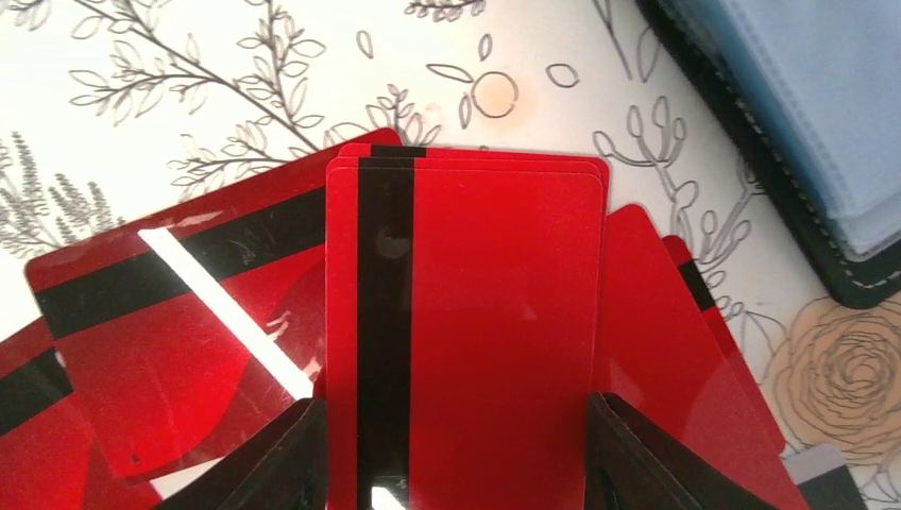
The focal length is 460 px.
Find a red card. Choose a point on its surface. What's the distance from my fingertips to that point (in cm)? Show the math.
Where the fingertips would meet: at (461, 421), depth ≈ 9.5 cm
Red card: at (464, 259), depth ≈ 9.1 cm
Ahead = object depth − fingertip depth = 9.1 − 9.5 = -0.4 cm
Right of the fingertips ≈ 0.0 cm
Down from the fingertips ≈ -3.4 cm
Total distance = √(ahead² + right² + down²) = √((-0.4)² + 0.0² + (-3.4)²) = 3.4 cm
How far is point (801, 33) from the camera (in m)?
0.073
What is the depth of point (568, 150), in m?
0.092
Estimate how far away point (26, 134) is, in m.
0.096
